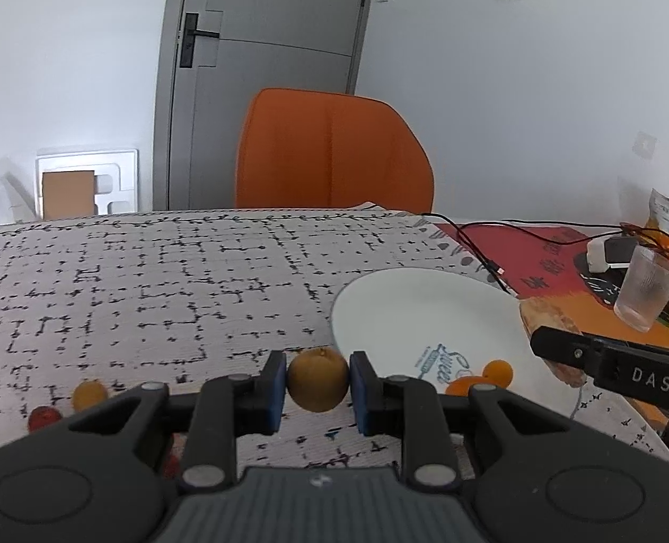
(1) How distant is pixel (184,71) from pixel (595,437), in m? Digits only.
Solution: 1.684
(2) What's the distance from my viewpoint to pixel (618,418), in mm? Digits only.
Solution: 265
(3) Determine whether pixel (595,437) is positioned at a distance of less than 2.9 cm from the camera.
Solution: no
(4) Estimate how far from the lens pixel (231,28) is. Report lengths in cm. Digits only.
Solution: 135.0
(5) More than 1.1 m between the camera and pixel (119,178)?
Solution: yes
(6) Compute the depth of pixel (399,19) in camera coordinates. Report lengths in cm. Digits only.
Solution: 134.1
